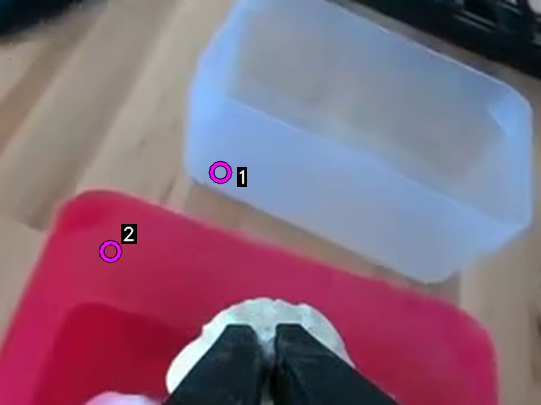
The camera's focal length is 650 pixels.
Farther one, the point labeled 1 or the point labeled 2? The point labeled 1 is more distant.
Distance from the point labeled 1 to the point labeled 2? Close to 9.9 cm.
